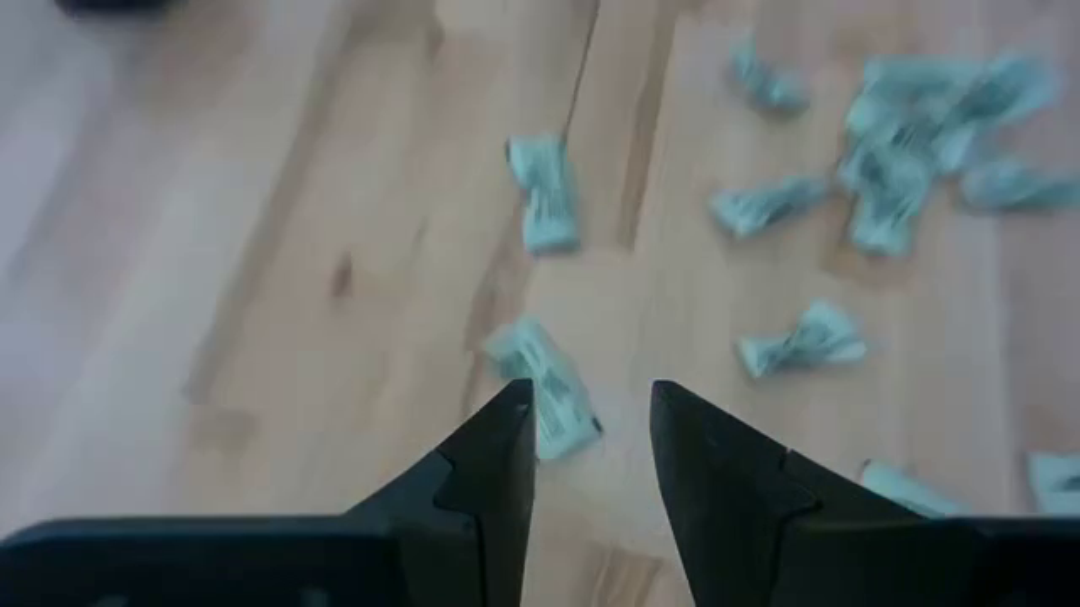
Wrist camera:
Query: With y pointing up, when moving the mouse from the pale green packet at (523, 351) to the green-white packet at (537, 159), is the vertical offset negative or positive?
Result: Positive.
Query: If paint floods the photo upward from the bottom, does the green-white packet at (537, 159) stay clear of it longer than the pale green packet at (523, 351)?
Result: Yes.
